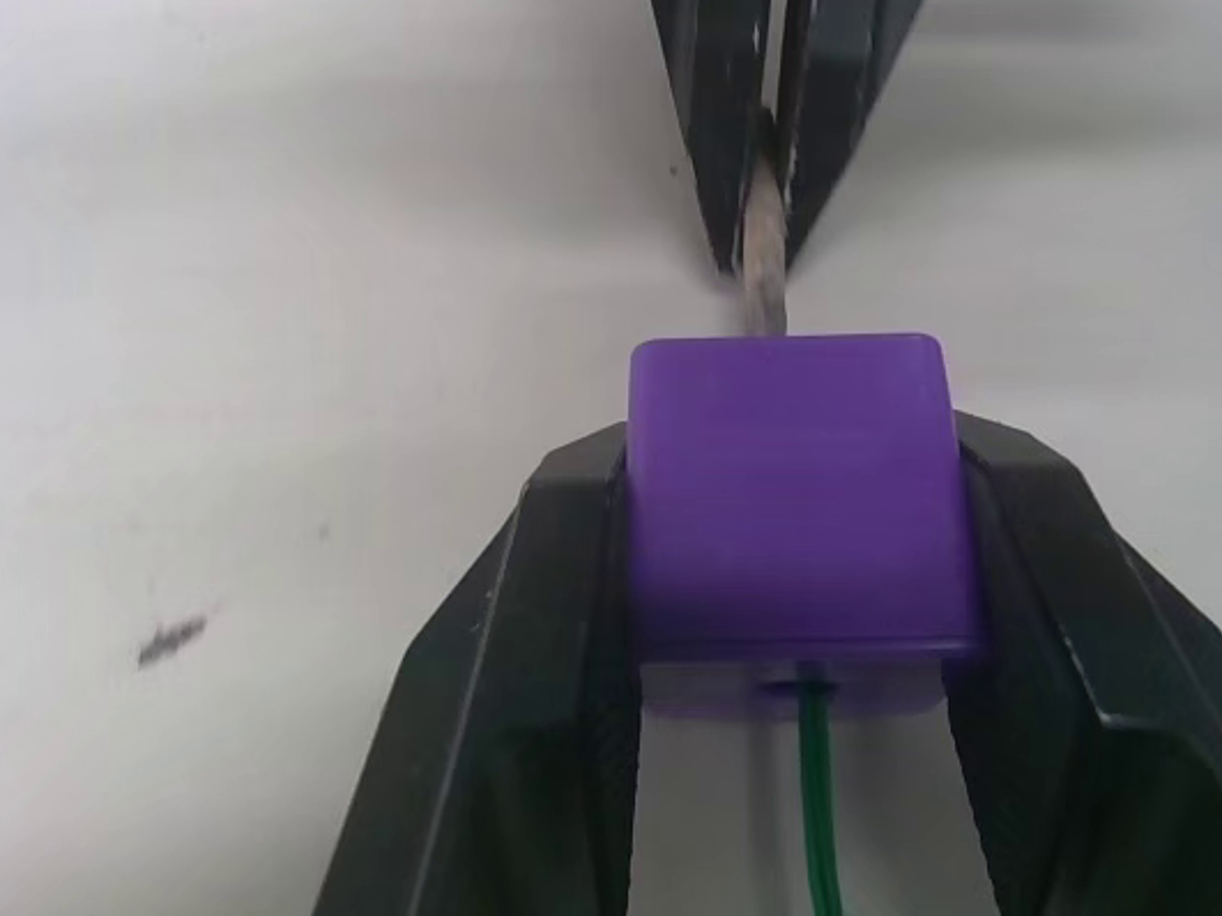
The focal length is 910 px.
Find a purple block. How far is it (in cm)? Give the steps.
Pixel: (799, 502)
Edges: (632, 504), (963, 495)
Apparent size = √((963 - 632)² + (504 - 495)²) = 331 px
Real size ≈ 2.8 cm
Depth = focal length · real size / apparent size = 910 · 2.8 / 331 = 7.7 cm
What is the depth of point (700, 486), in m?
0.076
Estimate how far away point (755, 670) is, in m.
0.074
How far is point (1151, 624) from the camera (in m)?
0.061
